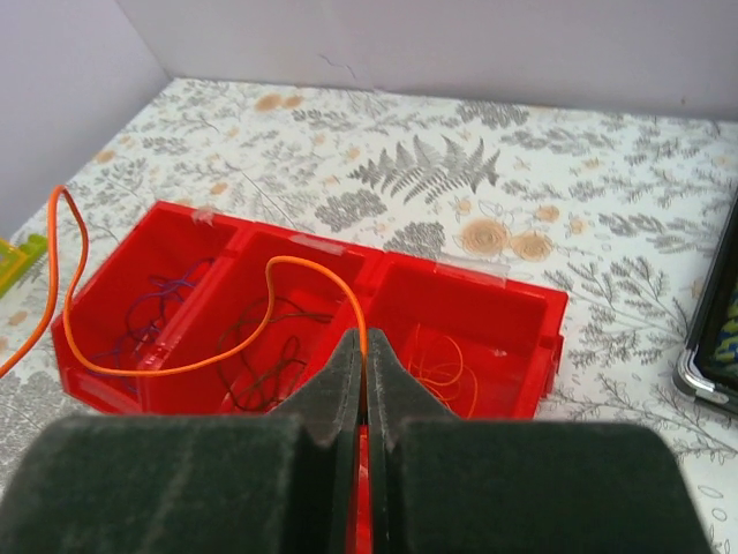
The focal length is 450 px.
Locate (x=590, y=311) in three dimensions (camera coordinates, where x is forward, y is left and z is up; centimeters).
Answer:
(33.0, -16.2, -2.1)

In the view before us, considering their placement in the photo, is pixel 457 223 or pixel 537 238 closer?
pixel 537 238

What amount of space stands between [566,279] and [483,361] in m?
0.094

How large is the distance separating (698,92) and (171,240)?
19.47 inches

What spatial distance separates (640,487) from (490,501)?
1.0 centimetres

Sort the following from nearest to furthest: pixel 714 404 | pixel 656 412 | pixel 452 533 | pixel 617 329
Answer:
1. pixel 452 533
2. pixel 714 404
3. pixel 656 412
4. pixel 617 329

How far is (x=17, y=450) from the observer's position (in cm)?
39.7

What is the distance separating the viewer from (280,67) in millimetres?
613

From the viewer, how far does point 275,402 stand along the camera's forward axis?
1.154 ft

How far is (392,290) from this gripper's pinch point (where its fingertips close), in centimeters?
15.9

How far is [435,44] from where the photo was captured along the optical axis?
0.476 meters

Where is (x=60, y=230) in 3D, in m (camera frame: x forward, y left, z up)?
(0.581, 0.400, 0.067)

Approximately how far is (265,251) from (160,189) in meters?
0.289

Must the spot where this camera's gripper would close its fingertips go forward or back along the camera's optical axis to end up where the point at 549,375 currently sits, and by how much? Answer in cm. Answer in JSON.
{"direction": "forward", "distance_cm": 9.9}

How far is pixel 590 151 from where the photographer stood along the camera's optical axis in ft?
1.364

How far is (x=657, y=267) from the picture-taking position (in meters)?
0.335

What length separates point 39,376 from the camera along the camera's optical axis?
0.442 metres

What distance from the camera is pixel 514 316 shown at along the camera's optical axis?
28.3 cm

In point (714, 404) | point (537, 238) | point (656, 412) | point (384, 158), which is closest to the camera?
point (714, 404)

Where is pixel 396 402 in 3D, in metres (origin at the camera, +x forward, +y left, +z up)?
(0.086, -0.005, -0.023)

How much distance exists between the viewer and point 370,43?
51.1 centimetres

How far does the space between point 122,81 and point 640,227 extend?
747 mm

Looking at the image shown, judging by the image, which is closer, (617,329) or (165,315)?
(617,329)

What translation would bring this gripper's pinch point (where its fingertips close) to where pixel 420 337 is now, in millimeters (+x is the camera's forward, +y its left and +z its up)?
(200, -41, -24)

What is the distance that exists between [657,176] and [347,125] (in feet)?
1.079

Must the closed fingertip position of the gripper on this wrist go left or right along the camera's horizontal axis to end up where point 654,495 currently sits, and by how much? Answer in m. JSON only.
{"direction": "right", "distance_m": 0.021}
